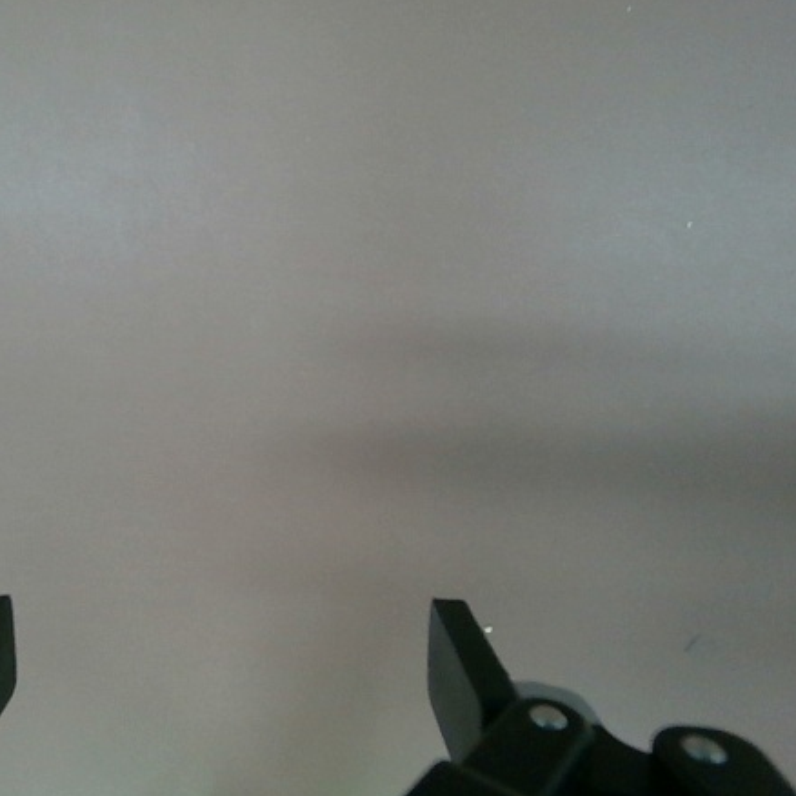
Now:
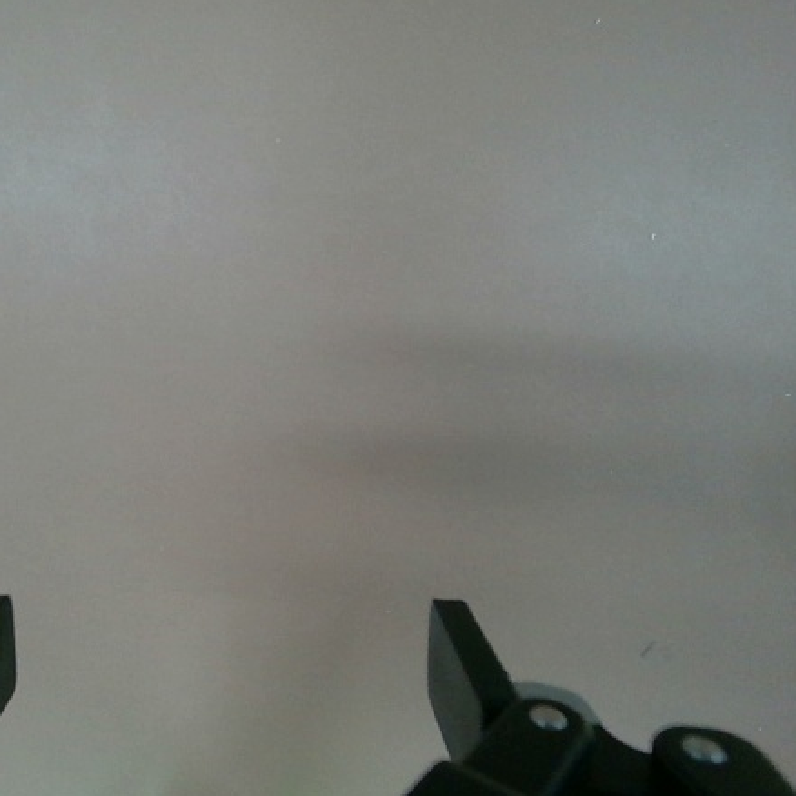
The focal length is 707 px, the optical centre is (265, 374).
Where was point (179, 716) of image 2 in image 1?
[219, 720]
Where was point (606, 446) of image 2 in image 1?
[645, 438]
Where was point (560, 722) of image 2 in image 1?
on the gripper
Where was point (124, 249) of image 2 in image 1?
[156, 253]
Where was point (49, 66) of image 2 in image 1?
[78, 72]
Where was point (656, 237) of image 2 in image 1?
[692, 225]
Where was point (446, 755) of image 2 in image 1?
on the gripper
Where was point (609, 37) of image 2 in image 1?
[640, 25]
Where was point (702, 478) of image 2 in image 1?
[744, 469]
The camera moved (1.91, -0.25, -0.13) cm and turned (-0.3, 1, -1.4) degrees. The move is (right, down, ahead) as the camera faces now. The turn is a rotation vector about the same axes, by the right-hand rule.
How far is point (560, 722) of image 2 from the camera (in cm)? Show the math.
Match in image 1: it moves with the camera, so can't triangulate
Estimated depth ≈ 10.2 cm
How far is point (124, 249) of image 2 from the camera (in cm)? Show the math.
Match in image 1: (156, 253)
Lens distortion: small
Corrected for the turn = (156, 253) rotated by (0.3, -1, 1.4) degrees = (146, 246)
Shift in x = 146 - 124 = 22 px
Pixels from centre = 146 - 265 = -119 px
Depth = (focal length · move right - pixels from centre · move ahead) / shift = (707 · 1.91 - (-119) · (-0.13)) / 22 = (1350.37 - 15.47) / 22 = 1334.9 / 22 = 60.7 cm
